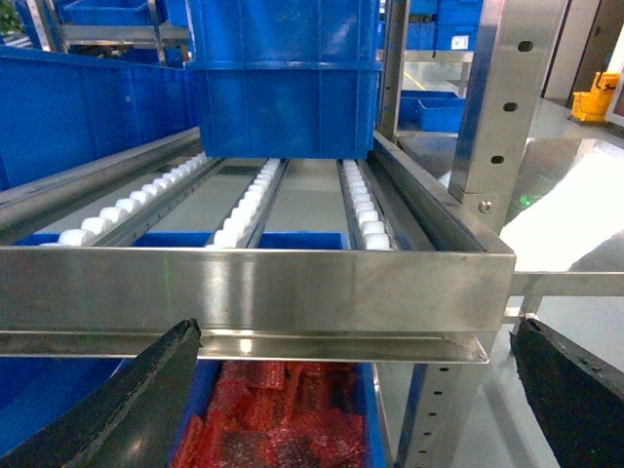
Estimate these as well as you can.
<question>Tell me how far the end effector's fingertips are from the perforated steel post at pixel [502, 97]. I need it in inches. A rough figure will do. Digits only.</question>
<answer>13</answer>
